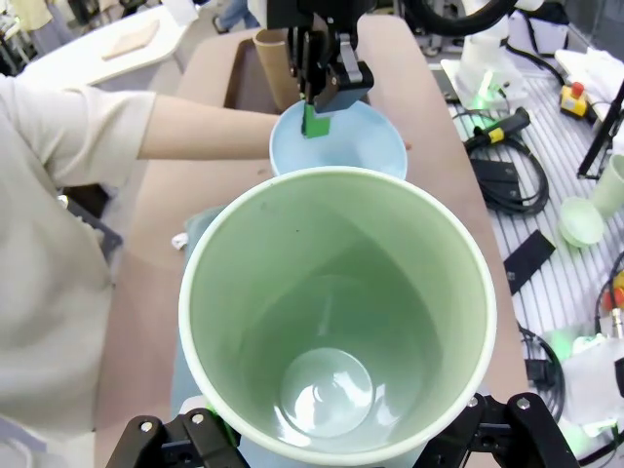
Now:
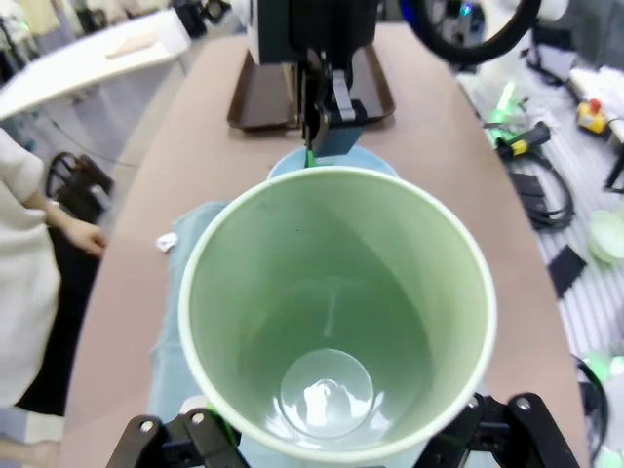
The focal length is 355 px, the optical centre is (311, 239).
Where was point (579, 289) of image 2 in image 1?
[547, 271]
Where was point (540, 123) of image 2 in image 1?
[520, 109]
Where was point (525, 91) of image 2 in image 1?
[505, 77]
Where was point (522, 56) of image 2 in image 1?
[501, 44]
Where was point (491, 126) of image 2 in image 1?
[471, 112]
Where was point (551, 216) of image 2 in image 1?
[523, 203]
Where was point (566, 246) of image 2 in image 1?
[537, 231]
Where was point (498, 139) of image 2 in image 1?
[476, 128]
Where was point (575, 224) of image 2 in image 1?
[549, 209]
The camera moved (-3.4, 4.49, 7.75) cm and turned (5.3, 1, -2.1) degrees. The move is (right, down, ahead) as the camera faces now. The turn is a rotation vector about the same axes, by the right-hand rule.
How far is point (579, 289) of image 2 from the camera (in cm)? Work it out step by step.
Match in image 1: (547, 271)
Lens distortion: too large to triangulate
Depth by eye ≈ 50.0 cm
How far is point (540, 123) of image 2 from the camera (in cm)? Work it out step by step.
Match in image 1: (520, 109)
Lens distortion: too large to triangulate
Depth by eye ≈ 70.1 cm
